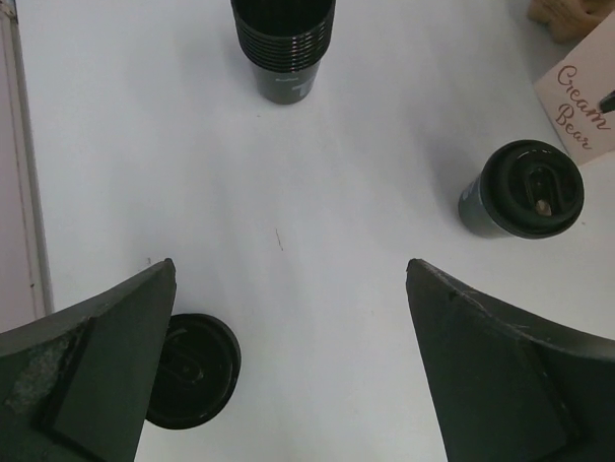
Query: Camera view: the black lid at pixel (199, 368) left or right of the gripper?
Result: left
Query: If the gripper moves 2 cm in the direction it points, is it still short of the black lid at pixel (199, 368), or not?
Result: yes
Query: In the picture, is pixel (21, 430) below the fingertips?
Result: yes
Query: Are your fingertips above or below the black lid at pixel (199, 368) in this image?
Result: above
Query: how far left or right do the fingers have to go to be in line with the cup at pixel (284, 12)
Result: left by 0.6 cm
